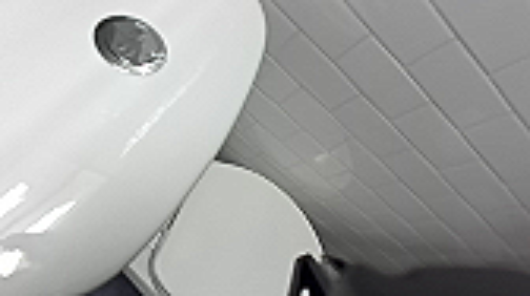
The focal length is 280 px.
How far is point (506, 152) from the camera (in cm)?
39.5
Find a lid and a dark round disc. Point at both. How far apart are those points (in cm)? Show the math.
Lid: pixel (238, 237), depth ≈ 65.3 cm
Dark round disc: pixel (130, 45), depth ≈ 25.1 cm
Offset across the image ≈ 29.4 cm
Depth offset = 65.3 - 25.1 = 40.2 cm
Total distance = √(offset across the image² + depth offset²) = √(29.4² + 40.2²) = 49.8 cm
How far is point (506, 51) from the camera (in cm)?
32.8
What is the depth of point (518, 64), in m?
0.329
